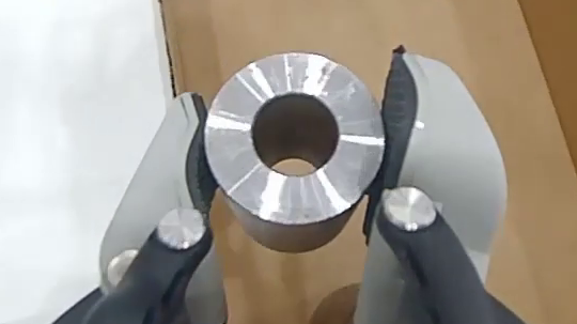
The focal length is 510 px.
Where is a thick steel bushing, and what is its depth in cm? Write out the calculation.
Pixel: (238, 139)
Endpoints: (249, 65), (345, 221)
Span in the image = √((345 − 249)² + (221 − 65)²) = 183 px
Actual span ≈ 4.1 cm
Depth = focal length × actual span ÷ span in the image = 510 × 4.1 ÷ 183 = 11.4 cm
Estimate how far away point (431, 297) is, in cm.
7.6
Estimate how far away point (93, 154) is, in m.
0.24
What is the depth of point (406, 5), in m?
0.29
